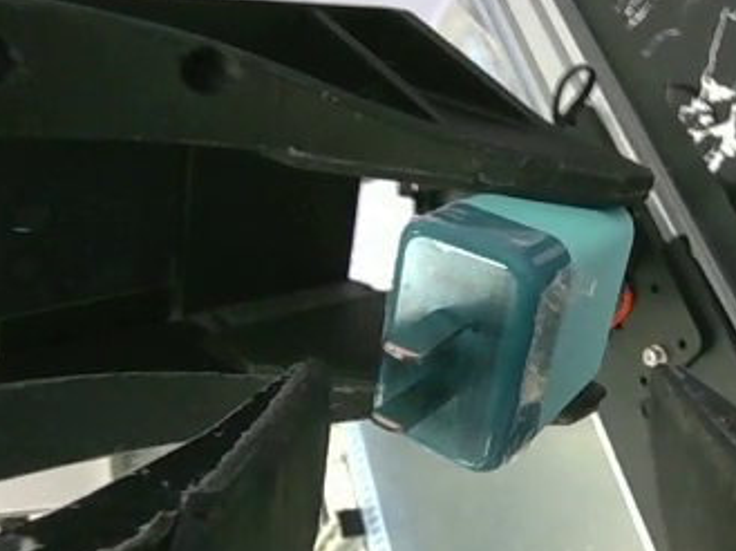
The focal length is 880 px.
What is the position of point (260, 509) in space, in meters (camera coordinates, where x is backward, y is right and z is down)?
(-0.107, -0.012, 0.028)

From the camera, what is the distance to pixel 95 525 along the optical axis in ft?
0.282

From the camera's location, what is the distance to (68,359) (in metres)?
0.175

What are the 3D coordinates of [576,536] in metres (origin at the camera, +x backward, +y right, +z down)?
(-0.580, 0.140, 0.176)

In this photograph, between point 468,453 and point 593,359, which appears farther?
point 593,359

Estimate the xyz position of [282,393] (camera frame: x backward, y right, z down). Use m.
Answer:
(-0.130, -0.012, 0.017)

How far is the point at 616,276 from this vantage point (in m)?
0.158

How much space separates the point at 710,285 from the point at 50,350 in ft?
1.294

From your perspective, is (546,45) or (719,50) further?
(546,45)

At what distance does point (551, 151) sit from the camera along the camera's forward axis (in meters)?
0.159

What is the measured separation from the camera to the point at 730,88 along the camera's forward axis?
18.51 inches

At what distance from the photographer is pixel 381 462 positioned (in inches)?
33.65

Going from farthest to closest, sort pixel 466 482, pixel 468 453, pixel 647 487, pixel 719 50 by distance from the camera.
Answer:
pixel 466 482, pixel 647 487, pixel 719 50, pixel 468 453

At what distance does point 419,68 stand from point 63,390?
94 mm

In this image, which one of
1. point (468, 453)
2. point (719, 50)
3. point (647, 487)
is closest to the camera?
point (468, 453)

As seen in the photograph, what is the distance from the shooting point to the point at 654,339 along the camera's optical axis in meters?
0.509

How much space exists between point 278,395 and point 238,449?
0.077 feet

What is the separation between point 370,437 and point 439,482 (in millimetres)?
145

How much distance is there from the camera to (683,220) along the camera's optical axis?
501 millimetres

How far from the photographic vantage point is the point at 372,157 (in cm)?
15.4

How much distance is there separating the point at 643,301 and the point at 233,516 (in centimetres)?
45.8

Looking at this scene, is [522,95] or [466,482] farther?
[466,482]

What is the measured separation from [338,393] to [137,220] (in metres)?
0.053
